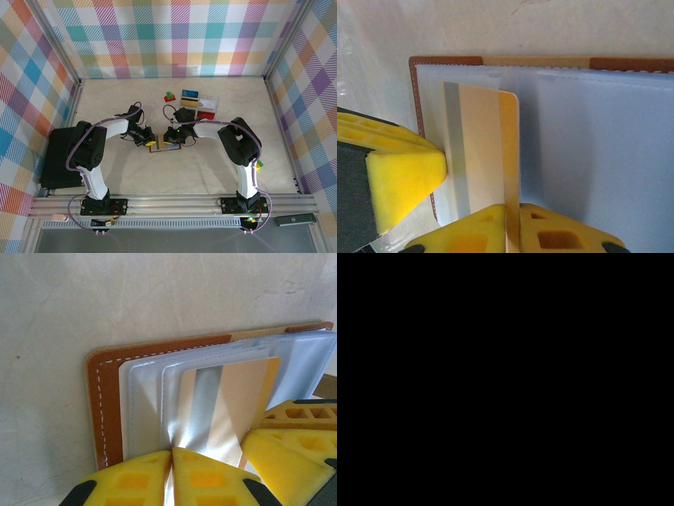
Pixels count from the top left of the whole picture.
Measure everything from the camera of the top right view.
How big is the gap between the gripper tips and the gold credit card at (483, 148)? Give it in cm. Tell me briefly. Straight-line range from the fingertips to the gold credit card at (483, 148): 2.8 cm.
